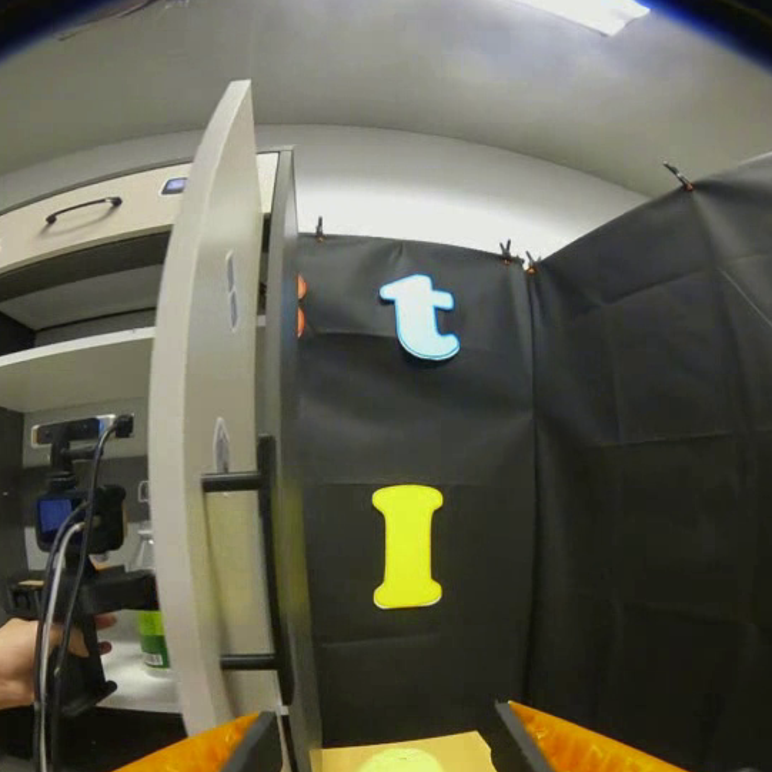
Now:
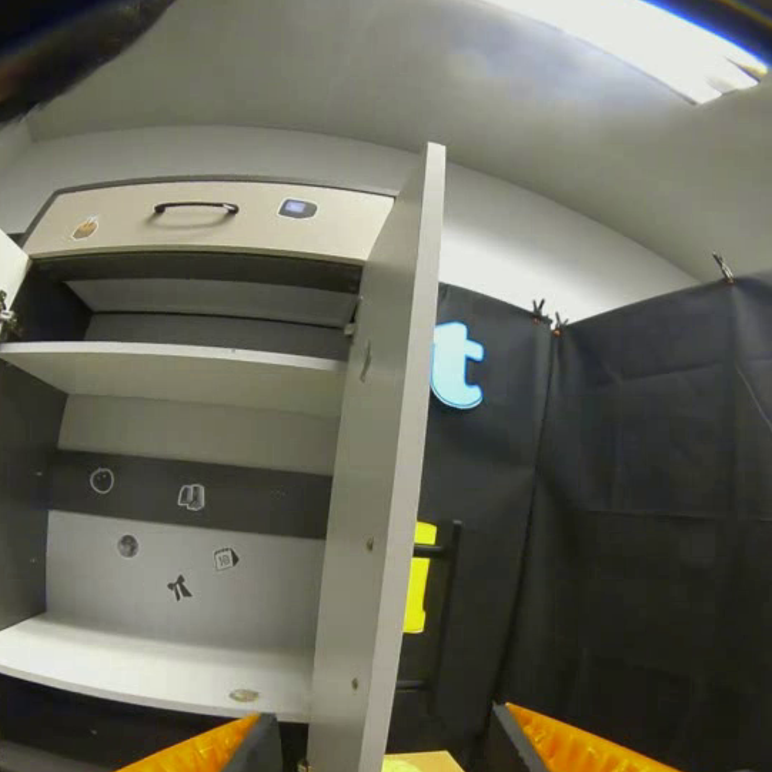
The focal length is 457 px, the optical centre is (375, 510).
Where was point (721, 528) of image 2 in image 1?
[741, 446]
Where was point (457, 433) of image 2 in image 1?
[439, 386]
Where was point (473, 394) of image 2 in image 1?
[448, 343]
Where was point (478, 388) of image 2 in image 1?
[454, 337]
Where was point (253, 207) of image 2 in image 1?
[136, 194]
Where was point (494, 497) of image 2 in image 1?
[493, 448]
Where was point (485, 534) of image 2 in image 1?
[489, 489]
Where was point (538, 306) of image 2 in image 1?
[505, 247]
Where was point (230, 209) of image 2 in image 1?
[114, 201]
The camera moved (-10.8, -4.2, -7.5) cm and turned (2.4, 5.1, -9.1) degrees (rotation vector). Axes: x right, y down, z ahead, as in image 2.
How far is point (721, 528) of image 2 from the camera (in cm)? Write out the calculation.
In image 1: (741, 446)
Lens distortion: too large to triangulate
Depth by eye ≈ 72.1 cm
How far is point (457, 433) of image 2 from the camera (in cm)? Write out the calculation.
In image 1: (439, 386)
Lens distortion: too large to triangulate
Depth by eye ≈ 118.5 cm
